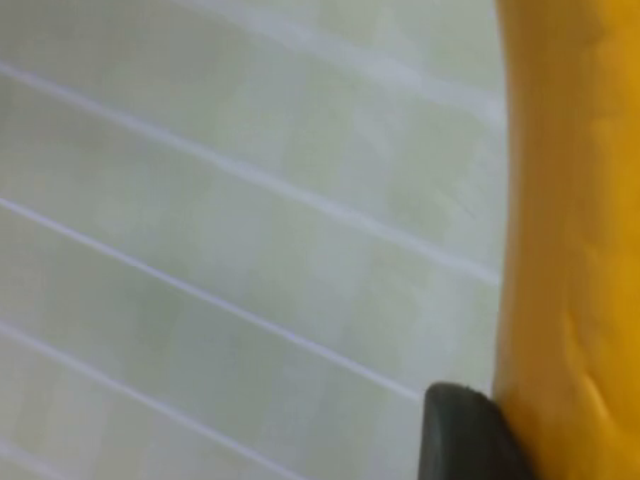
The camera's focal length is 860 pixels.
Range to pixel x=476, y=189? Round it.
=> 13 in
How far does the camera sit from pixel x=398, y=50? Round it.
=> 13 in
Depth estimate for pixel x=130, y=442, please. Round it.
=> 15 in
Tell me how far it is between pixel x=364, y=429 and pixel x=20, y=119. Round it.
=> 8 in
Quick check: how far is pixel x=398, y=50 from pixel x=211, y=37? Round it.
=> 3 in
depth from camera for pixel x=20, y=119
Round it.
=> 15 in
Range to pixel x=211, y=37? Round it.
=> 14 in
